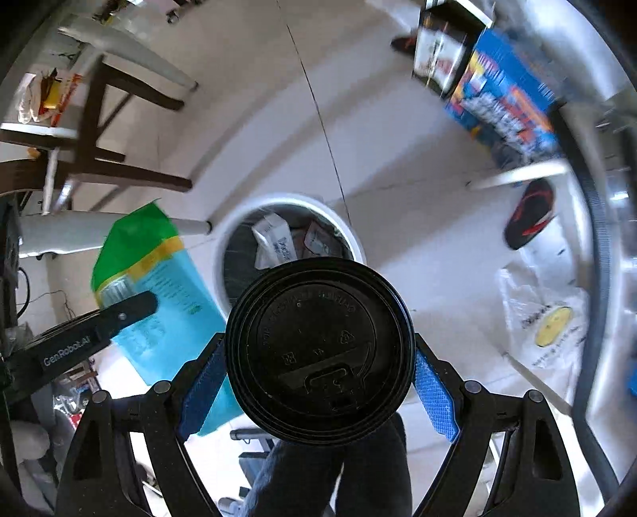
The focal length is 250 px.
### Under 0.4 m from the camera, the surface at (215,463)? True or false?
False.

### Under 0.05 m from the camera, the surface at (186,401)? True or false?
False.

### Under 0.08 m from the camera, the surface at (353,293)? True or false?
False.

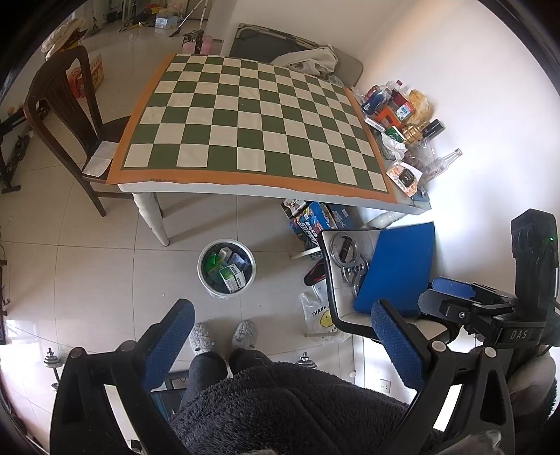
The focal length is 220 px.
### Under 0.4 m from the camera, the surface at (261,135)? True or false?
False.

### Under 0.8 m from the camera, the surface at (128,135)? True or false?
True.

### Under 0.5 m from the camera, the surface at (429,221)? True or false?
False.

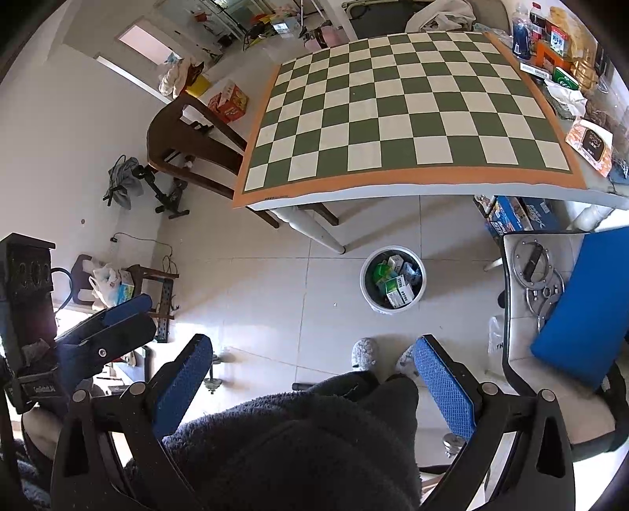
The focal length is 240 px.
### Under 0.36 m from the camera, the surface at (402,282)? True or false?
False.

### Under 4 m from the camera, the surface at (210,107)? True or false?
True.

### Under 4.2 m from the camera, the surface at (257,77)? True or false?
True.

